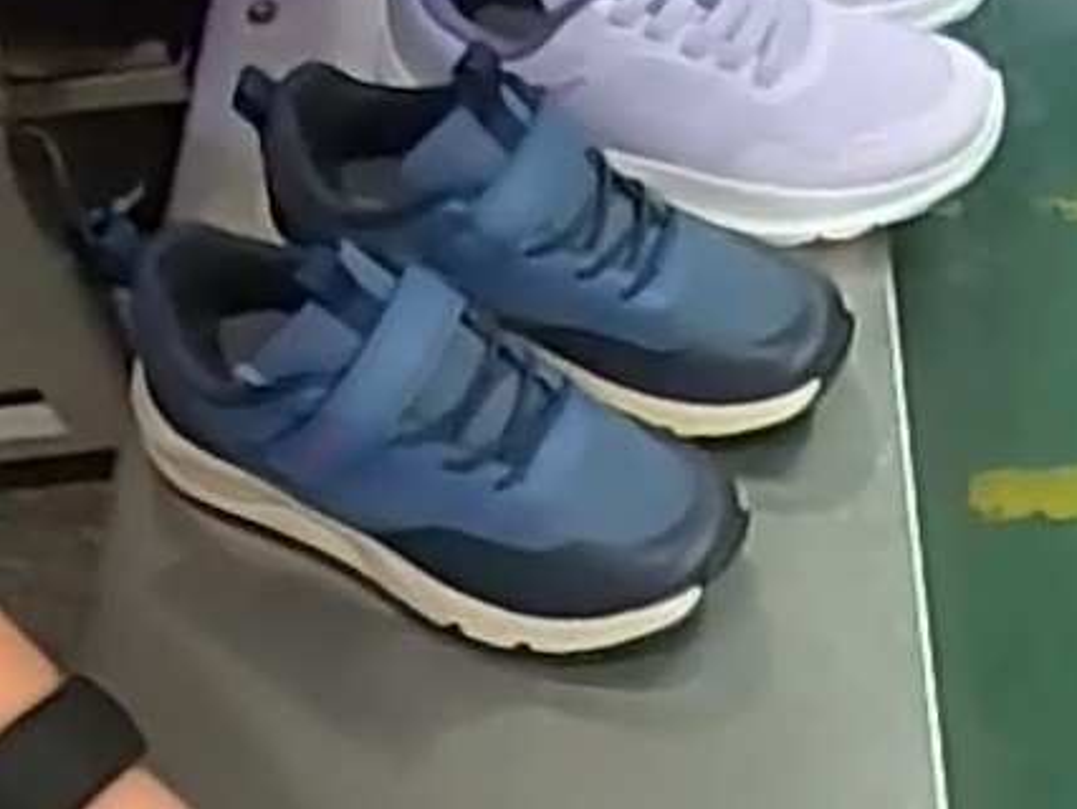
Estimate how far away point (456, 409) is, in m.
0.55
